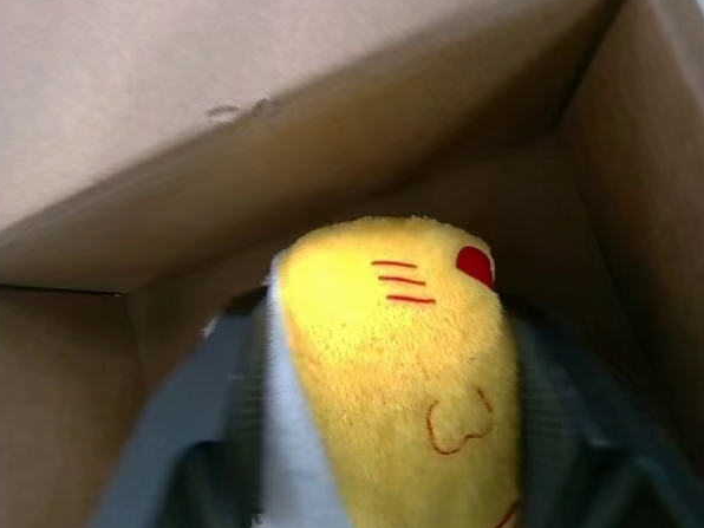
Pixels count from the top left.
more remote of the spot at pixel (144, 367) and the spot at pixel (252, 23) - The spot at pixel (144, 367).
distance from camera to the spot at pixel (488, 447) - 7 cm.
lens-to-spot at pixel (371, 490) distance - 7 cm.
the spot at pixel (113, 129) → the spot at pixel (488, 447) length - 8 cm.
